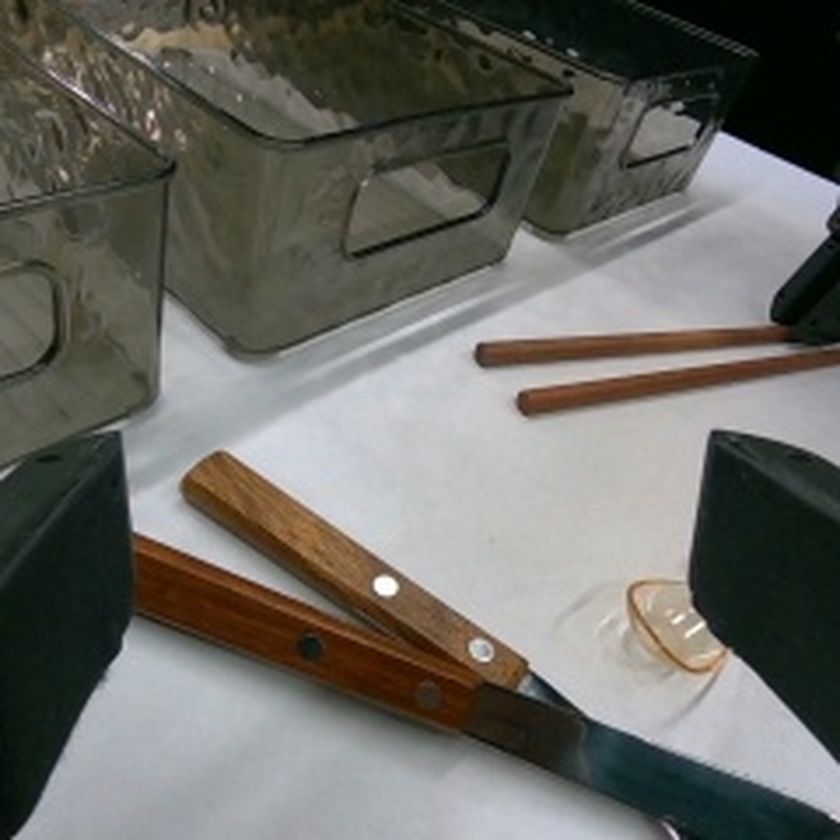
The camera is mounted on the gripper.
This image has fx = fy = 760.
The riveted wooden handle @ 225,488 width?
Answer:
0.014 m
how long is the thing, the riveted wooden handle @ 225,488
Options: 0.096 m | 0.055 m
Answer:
0.096 m
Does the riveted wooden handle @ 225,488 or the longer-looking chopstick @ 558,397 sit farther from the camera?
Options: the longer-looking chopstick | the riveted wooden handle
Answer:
the longer-looking chopstick
